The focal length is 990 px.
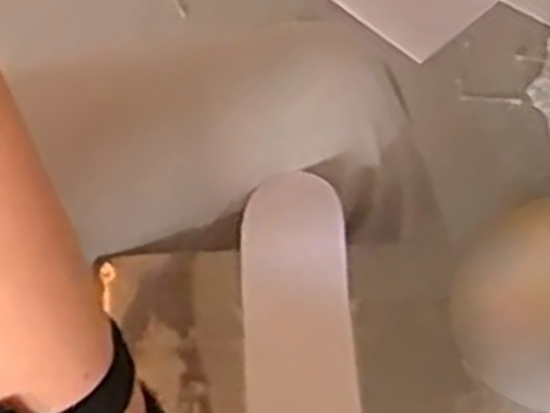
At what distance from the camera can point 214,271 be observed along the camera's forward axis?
0.569m

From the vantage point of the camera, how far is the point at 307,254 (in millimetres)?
561

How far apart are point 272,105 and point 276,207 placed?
0.063 meters

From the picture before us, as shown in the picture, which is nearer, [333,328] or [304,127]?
[333,328]

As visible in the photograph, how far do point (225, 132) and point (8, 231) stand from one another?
298mm

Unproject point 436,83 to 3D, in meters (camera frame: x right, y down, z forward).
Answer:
(0.202, -0.153, 1.226)

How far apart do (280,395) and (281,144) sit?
15.3cm

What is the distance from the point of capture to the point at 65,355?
0.331m

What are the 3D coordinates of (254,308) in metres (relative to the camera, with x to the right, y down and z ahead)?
(-0.011, 0.056, 0.551)

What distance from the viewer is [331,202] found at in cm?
57.5

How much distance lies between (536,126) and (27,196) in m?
0.959

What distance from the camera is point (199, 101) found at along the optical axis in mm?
591

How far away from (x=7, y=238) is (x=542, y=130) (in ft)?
3.164

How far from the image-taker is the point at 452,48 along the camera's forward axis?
1.244 meters

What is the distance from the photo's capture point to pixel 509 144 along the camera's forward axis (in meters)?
1.177

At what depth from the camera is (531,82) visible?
1196 mm

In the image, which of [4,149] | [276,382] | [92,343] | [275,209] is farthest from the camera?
[275,209]

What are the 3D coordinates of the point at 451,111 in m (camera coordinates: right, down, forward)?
(0.215, -0.115, 1.201)

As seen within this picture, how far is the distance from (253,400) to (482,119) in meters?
0.748

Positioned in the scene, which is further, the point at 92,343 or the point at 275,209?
the point at 275,209

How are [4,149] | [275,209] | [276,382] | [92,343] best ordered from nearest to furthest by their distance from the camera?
1. [4,149]
2. [92,343]
3. [276,382]
4. [275,209]

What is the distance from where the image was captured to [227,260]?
57.1 cm

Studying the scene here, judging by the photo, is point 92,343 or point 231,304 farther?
point 231,304
